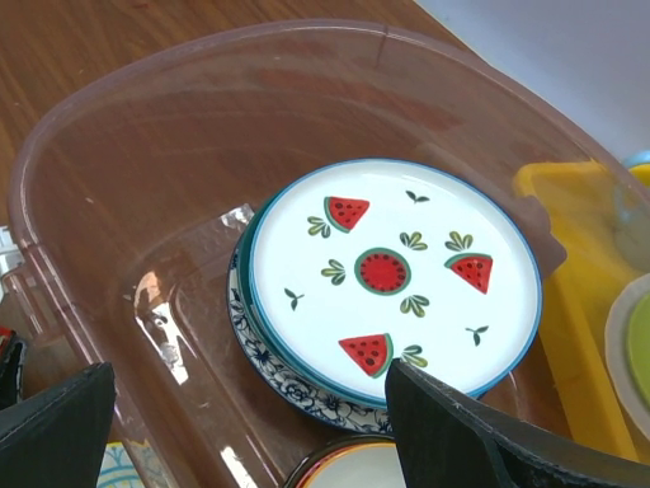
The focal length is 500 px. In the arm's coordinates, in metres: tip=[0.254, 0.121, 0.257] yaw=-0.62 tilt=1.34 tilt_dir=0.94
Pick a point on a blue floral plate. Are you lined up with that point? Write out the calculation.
Blue floral plate: at (276, 369)
Spot straight below the gripper: (235, 485)
Gap right in the picture ≈ 0.026 m
Gap up in the picture ≈ 0.072 m
Picture right, in the arm's axes = (cos(yaw), sin(yaw)) = (cos(-0.62), sin(-0.62)) = (0.814, -0.581)
Picture up, in the arm's axes = (-sin(yaw), cos(yaw)) = (0.581, 0.814)
Move = gap right · picture right + gap up · picture up = 0.026 · (0.814, -0.581) + 0.072 · (0.581, 0.814) = (0.063, 0.044) m
New position = tip + move = (0.254, 0.121) + (0.063, 0.044) = (0.317, 0.165) m
Distance to move = √(0.063² + 0.044²) = 0.077 m
Lined up (within 0.02 m)? 0.077 ≥ 0.02, so no
